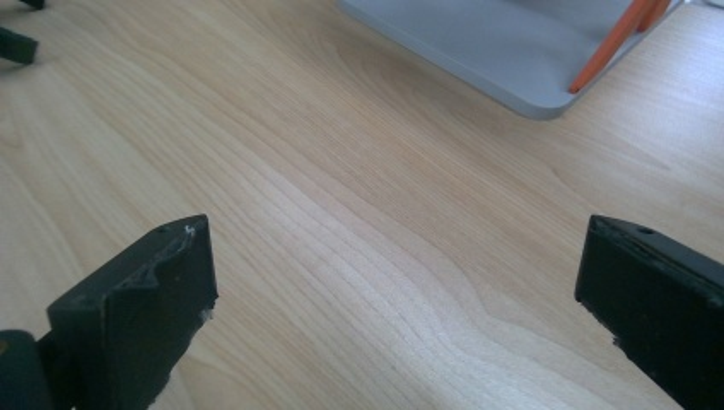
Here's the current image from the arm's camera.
How much distance separates the camera from the point at x=475, y=234 (centimeters)? Leave out the unit. Answer: 22.0
From where this photo was taken, how far away is the point at x=376, y=269 (centimeters)? Leave out the unit. Answer: 21.0
Check whether the point at x=683, y=299 lies at a greater depth than the orange leg at pixel x=610, y=43. Answer: No
which of the point at x=169, y=35 and the point at x=412, y=187 does the camera see from farther away Answer: point at x=169, y=35
